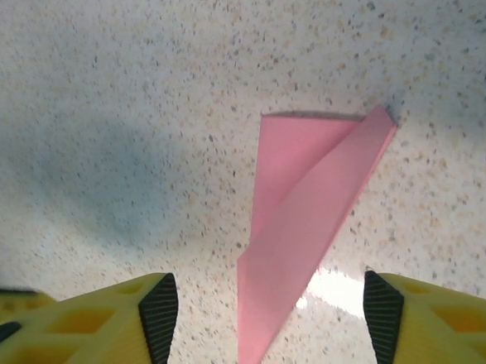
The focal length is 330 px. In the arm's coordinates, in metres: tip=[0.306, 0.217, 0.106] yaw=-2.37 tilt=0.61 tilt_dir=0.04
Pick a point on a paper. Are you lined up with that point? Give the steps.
Paper: at (317, 163)
Going straight down, the gripper lands at: (352, 219)
Gap right in the picture ≈ -0.020 m
Gap up in the picture ≈ 0.031 m
Picture right, in the arm's axes = (cos(yaw), sin(yaw)) = (cos(-2.37), sin(-2.37)) = (-0.717, -0.697)
Picture up, in the arm's axes = (-sin(yaw), cos(yaw)) = (0.697, -0.717)
Move = gap right × picture right + gap up × picture up = -0.020 × (-0.717, -0.697) + 0.031 × (0.697, -0.717) = (0.036, -0.008) m
New position = tip + move = (0.306, 0.217) + (0.036, -0.008) = (0.342, 0.209) m
Length of the move = √(0.036² + (-0.008)²) = 0.037 m
Lined up (within 0.02 m)? 0.037 ≥ 0.02, so no
